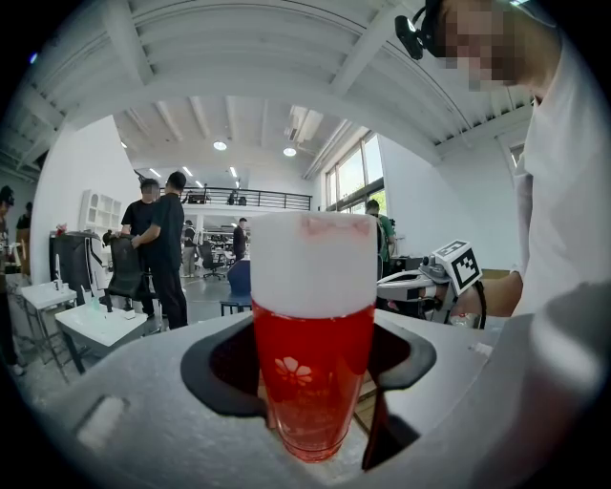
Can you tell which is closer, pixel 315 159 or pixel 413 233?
pixel 413 233

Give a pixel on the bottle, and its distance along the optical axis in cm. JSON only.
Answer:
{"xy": [314, 334], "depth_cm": 5.7}

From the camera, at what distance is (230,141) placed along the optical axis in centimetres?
540.2

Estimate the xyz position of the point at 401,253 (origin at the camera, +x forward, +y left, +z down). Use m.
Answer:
(2.512, -1.812, 0.206)

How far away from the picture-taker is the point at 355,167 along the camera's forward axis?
4237 mm

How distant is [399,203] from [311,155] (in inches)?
195.80

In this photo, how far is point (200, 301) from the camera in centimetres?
205.9

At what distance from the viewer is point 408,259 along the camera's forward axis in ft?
5.57

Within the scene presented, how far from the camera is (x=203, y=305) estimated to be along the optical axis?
6.386 ft

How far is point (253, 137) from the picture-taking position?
522.5 cm

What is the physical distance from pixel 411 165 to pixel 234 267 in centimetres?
335.9

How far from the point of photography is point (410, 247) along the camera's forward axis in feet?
7.55

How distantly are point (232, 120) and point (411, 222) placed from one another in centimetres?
654.3

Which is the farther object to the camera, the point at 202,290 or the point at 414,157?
the point at 202,290

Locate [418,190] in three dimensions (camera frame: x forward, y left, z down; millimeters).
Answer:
(2085, -1938, -920)

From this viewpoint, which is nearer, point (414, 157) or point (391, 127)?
point (391, 127)

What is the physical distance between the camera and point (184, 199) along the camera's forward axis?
5.20 meters

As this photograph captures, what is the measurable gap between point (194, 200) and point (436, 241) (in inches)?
321.05
